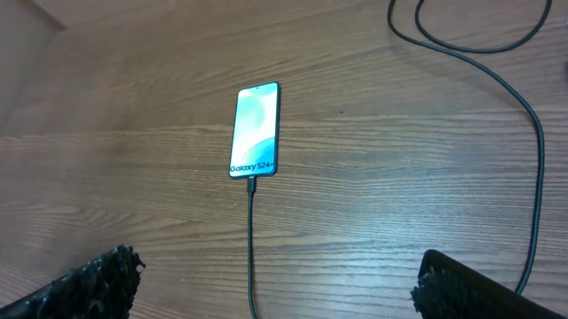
How far off is the phone from the hand's fingertips?
Answer:
The distance separating the phone from the fingertips is 36.0 centimetres.
